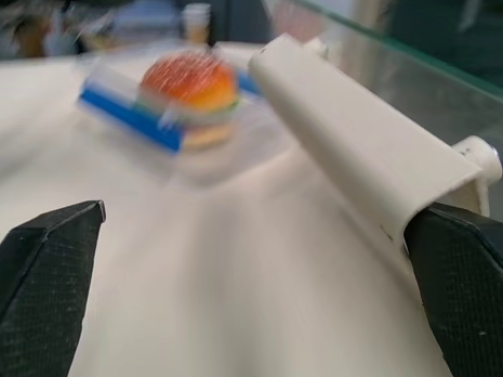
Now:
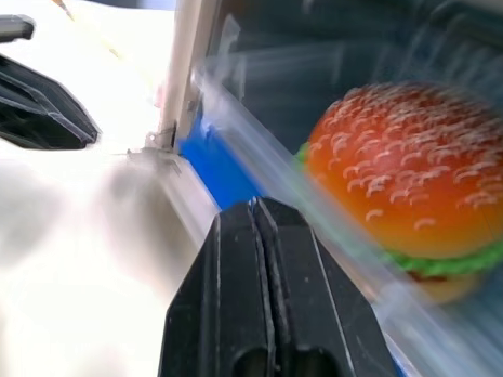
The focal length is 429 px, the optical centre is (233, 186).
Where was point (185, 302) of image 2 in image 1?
on the gripper
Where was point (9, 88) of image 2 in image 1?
moved
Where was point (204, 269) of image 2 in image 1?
on the gripper
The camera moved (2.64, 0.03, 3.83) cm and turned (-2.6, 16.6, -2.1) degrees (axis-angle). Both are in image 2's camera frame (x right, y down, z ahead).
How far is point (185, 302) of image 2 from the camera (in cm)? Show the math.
Match in image 1: it moves with the camera, so can't triangulate
Estimated depth ≈ 6.4 cm
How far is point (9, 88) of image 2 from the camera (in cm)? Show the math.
Match in image 1: it moved, so can't triangulate
Estimated depth ≈ 18.9 cm
